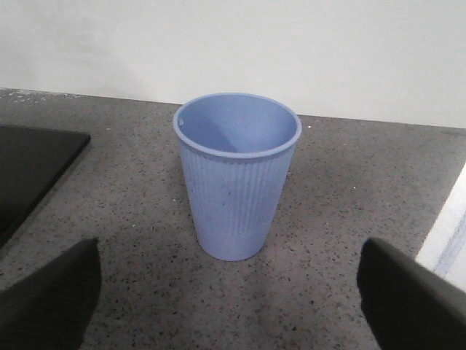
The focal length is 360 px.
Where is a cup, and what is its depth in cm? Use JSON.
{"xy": [236, 171], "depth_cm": 20.5}
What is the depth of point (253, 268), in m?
0.268
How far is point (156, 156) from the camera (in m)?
0.382
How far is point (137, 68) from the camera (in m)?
0.452
